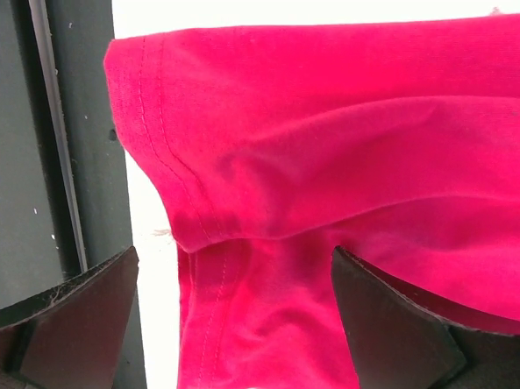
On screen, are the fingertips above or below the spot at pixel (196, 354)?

Above

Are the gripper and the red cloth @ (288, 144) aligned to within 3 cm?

No

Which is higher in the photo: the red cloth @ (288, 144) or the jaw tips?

The red cloth @ (288, 144)

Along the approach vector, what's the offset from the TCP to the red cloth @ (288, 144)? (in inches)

0.6 in

